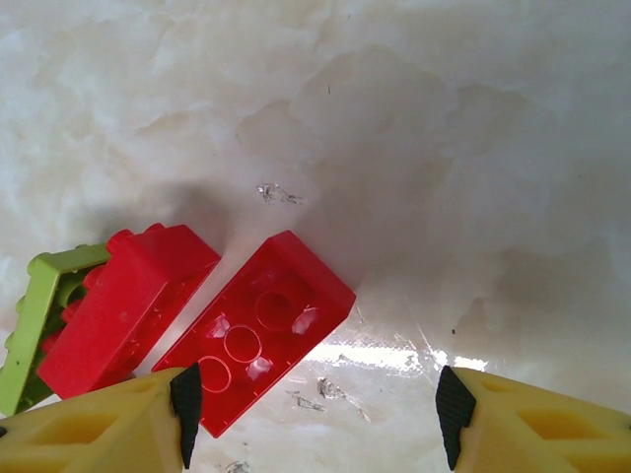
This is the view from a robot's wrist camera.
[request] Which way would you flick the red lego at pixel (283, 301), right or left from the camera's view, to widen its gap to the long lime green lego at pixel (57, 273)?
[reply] right
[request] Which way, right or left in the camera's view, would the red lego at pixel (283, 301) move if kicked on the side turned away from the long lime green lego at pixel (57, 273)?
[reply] left
